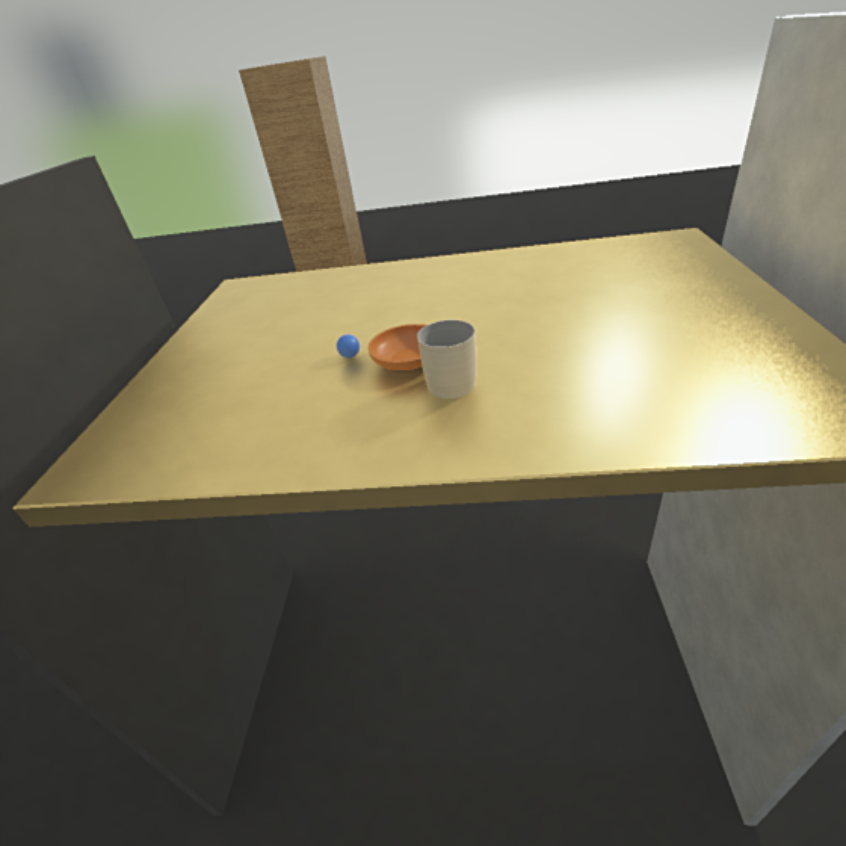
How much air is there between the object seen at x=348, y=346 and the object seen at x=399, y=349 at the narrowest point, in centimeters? 1.8 cm.
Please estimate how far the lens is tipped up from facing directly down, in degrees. 53°.
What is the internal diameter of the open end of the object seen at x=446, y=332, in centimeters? 5.7 cm.
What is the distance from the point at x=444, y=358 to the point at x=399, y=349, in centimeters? 13.8 cm.
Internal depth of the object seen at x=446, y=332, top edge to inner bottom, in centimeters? 5.8 cm.
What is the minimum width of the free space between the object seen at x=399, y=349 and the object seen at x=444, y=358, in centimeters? 0.8 cm.
